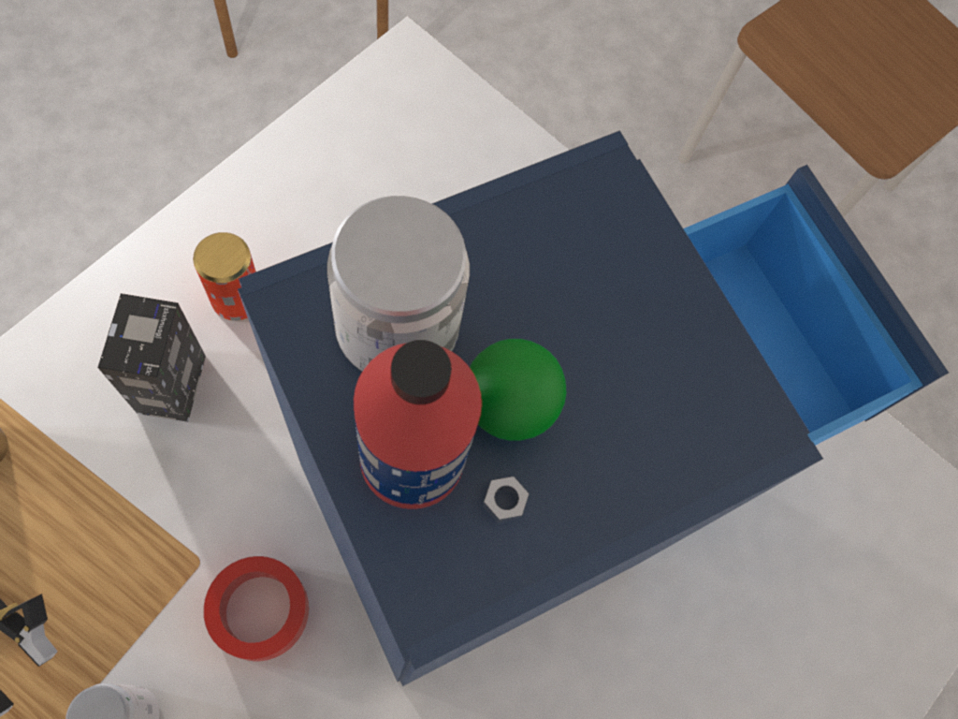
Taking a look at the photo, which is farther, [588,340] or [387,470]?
[588,340]

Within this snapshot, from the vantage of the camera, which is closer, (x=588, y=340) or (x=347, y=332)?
(x=347, y=332)

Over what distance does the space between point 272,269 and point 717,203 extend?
1.84 m

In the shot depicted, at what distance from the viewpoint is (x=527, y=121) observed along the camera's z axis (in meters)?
1.33

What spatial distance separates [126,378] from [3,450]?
217 mm

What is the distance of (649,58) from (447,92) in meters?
1.28

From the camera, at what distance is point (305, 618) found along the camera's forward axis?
1040mm

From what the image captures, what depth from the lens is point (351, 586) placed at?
1083 mm

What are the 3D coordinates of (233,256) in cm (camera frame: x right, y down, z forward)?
(-28.7, -12.1, 108.3)

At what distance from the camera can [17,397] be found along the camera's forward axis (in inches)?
44.28

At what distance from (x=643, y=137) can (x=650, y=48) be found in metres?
0.28

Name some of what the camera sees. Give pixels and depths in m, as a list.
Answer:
- ball (518, 388): 0.575 m
- jar (397, 277): 0.541 m

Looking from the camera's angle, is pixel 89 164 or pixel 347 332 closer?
pixel 347 332

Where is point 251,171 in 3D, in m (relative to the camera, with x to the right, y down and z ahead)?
(-0.310, -0.255, 1.262)

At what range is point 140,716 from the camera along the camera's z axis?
0.94 metres

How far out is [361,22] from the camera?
7.877ft

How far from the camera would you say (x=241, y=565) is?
3.391 feet

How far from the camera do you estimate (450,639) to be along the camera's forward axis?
1.906ft
